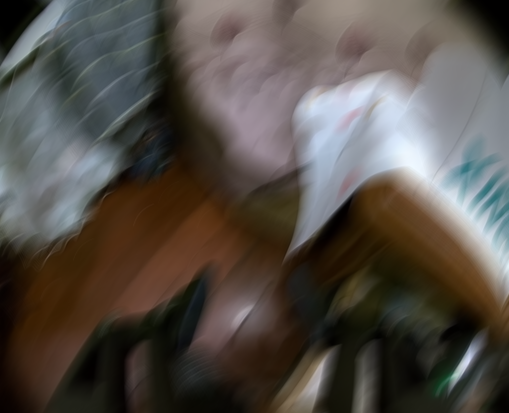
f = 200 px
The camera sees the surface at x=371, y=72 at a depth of 27.3 centimetres.
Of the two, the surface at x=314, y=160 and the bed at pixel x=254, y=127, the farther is the bed at pixel x=254, y=127.
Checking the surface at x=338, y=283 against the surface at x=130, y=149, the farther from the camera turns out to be the surface at x=130, y=149.
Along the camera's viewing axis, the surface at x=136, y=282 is 50.5 centimetres out.
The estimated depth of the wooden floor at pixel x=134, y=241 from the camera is 57.6 centimetres.
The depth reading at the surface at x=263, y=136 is 43.2 centimetres.
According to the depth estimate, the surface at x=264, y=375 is 39.4 centimetres from the camera.
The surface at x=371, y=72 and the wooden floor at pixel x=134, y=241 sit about 82.8 centimetres from each other.
